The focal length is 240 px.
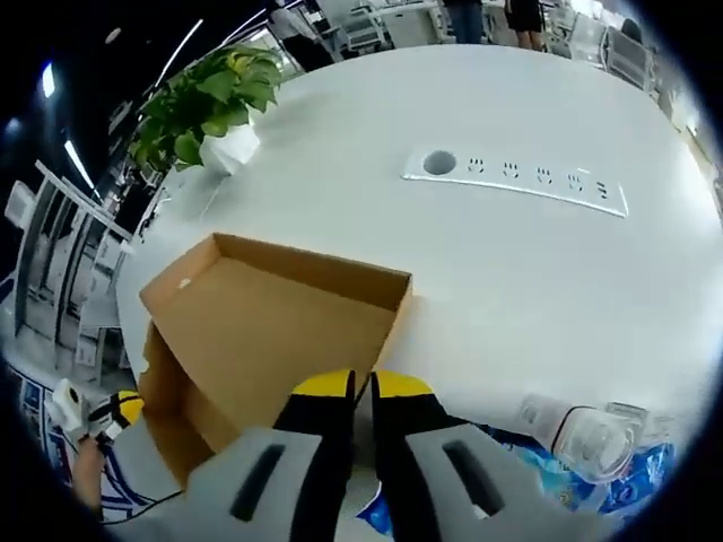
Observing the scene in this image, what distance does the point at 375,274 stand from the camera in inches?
7.19

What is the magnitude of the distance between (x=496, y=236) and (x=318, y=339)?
0.184 meters

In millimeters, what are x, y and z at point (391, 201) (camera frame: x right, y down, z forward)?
(33, -73, 259)

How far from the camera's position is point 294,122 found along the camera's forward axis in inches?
18.36

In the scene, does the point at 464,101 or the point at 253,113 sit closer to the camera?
the point at 464,101

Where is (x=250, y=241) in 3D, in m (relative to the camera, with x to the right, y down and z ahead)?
(-0.130, -0.030, 0.254)

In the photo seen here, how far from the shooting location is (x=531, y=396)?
13.2 centimetres

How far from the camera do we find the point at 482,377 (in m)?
0.156

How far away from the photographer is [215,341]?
0.189 m

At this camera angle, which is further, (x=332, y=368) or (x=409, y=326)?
(x=409, y=326)

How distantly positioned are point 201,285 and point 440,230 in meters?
0.302

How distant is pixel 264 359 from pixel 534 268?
0.800 ft

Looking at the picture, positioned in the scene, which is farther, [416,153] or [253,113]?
[253,113]

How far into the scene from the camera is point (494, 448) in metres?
0.044

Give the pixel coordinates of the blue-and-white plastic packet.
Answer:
(557, 480)

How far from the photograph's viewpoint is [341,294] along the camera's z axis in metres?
0.216

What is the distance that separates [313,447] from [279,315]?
170 millimetres

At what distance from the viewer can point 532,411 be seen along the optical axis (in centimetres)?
12.6
